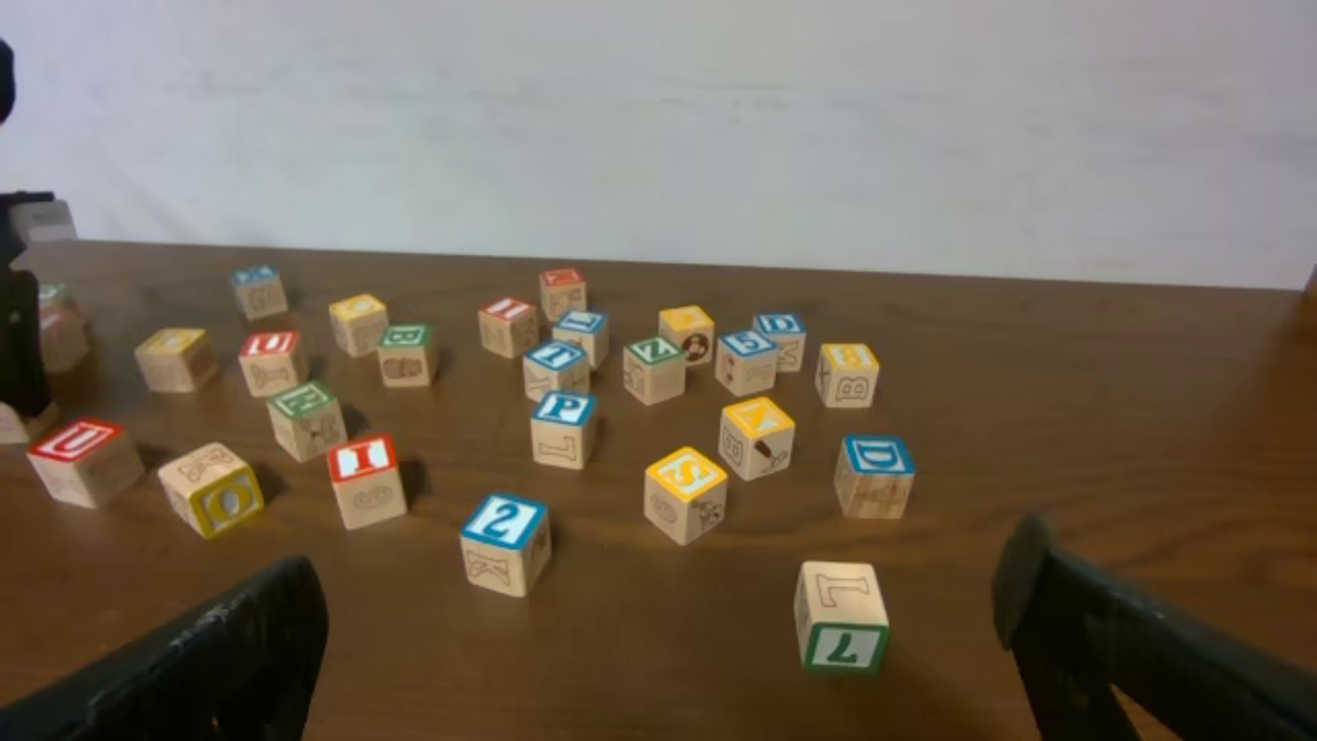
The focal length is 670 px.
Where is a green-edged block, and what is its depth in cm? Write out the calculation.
Location: (848, 645)
Opposite edges: (807, 648), (885, 648)
Size in pixels = 885 - 807 = 78 px
Physical size ~ 3.0 cm
Distance = focal length * physical size / size in pixels = 670 * 3.0 / 78 = 25.8 cm
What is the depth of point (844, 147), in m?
0.549
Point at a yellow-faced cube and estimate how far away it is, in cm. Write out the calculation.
Location: (684, 480)
Opposite edges: (654, 525), (714, 465)
Size in pixels = sqrt((714 - 654)**2 + (525 - 465)**2) = 85 px
Physical size ~ 4.1 cm
Distance = focal length * physical size / size in pixels = 670 * 4.1 / 85 = 32.3 cm
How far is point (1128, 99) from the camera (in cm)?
51.7
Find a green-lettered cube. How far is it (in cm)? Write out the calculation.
Location: (838, 597)
Opposite edges: (841, 562), (841, 672)
Size in pixels = 672 - 562 = 110 px
Physical size ~ 4.2 cm
Distance = focal length * physical size / size in pixels = 670 * 4.2 / 110 = 25.6 cm
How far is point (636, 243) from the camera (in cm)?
60.5
